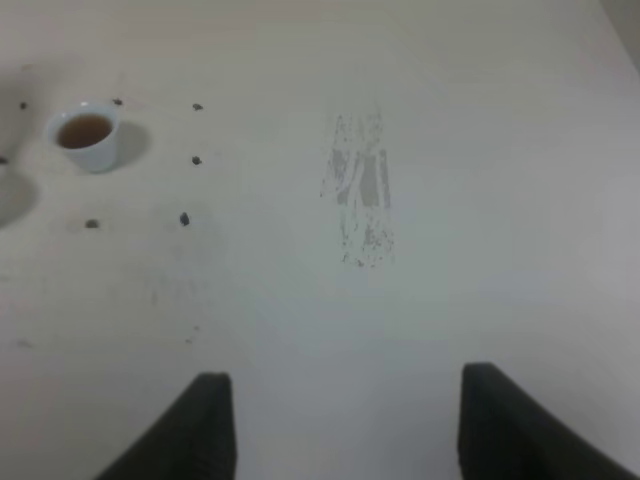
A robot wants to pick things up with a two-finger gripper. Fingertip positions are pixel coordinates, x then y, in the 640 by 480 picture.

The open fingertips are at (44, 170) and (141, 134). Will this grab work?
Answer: Yes

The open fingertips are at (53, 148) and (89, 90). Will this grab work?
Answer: No

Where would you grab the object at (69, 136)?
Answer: [[44, 168], [140, 136]]

